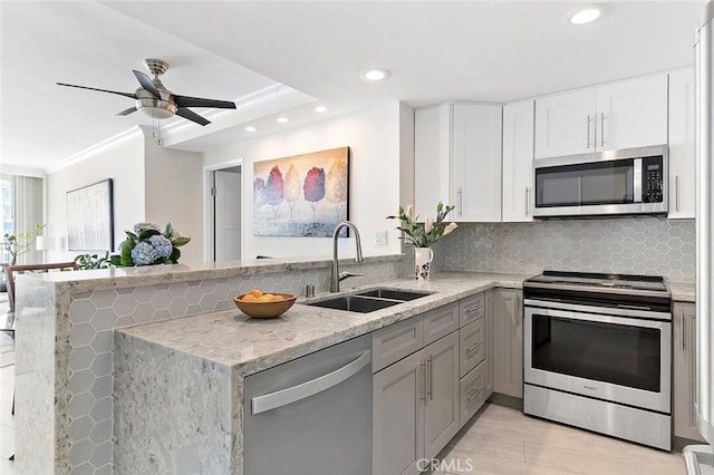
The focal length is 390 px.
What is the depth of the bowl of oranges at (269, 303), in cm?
153.6
